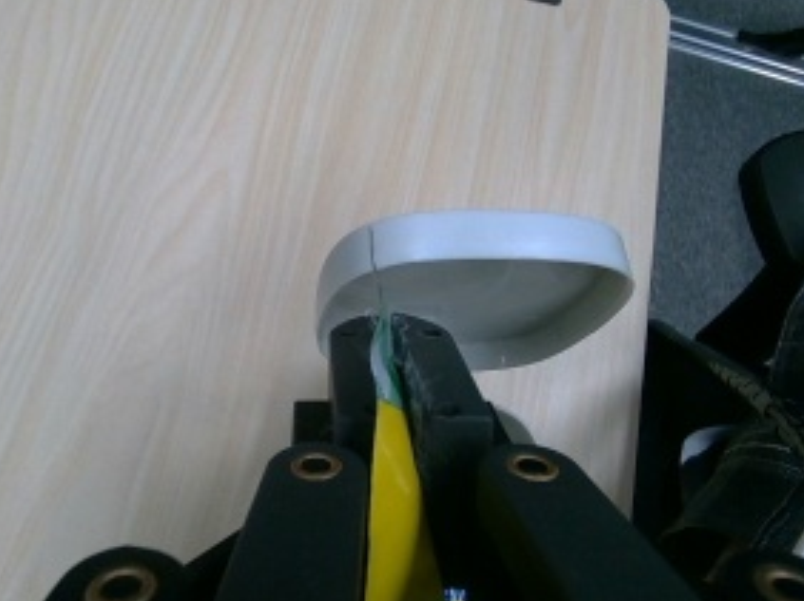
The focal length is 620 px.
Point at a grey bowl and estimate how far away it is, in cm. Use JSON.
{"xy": [483, 277], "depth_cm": 15.4}
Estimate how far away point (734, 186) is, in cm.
117.0
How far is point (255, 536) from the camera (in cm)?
6.0
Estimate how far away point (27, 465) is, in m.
0.276
